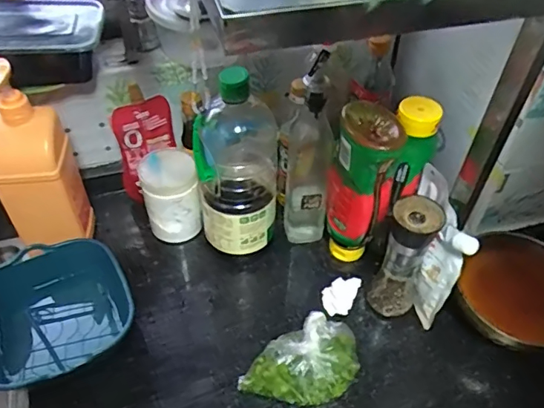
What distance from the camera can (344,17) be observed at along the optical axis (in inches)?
13.65

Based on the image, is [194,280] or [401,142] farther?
[194,280]

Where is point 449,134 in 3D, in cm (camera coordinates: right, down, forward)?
(26.1, -10.2, 72.7)

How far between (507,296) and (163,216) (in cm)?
48.9

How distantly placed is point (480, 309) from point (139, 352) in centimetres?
45.8

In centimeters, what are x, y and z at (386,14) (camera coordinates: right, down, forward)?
(8.1, -13.4, 35.1)

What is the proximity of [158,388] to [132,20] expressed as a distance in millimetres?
504

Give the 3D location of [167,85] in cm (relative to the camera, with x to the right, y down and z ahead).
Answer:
(-16.0, -18.1, 75.9)

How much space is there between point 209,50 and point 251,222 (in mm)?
265

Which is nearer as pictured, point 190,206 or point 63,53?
point 63,53

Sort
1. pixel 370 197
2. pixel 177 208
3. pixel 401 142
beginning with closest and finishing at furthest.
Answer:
pixel 401 142 < pixel 370 197 < pixel 177 208

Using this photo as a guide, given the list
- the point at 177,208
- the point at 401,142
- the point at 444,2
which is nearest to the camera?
the point at 444,2

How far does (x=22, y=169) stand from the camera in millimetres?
603

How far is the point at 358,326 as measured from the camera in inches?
26.42

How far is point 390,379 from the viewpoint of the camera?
62.3 centimetres

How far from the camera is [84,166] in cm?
81.6

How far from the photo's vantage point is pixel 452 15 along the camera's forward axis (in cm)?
37.7

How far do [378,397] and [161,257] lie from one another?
1.228 ft

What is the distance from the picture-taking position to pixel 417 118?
0.608 metres

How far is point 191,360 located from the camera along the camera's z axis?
25.01 inches

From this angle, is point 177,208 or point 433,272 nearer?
point 433,272

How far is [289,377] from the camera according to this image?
58.5 cm

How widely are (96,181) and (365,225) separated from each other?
44.3cm
